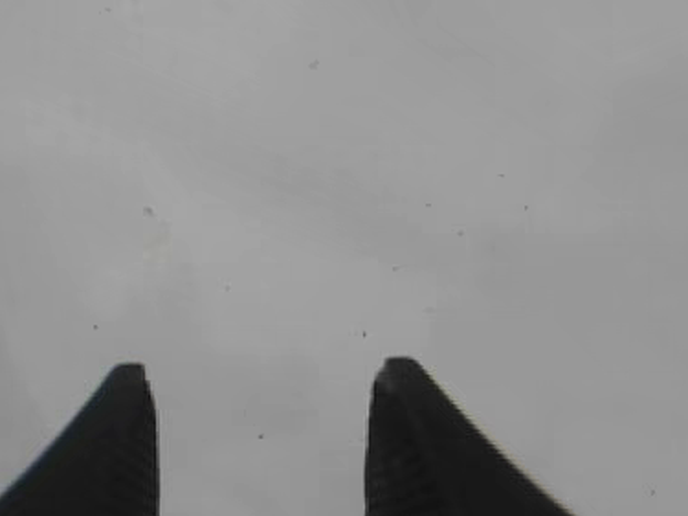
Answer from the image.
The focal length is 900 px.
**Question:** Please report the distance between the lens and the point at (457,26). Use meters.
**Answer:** 0.27 m.

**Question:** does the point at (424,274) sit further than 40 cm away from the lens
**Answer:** No.

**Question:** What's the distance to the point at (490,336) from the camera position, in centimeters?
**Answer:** 30 cm.

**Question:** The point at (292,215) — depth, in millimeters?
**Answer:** 285 mm.

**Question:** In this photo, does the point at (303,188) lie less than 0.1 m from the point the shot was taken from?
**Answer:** No.

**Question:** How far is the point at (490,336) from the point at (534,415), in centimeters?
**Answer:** 3 cm.

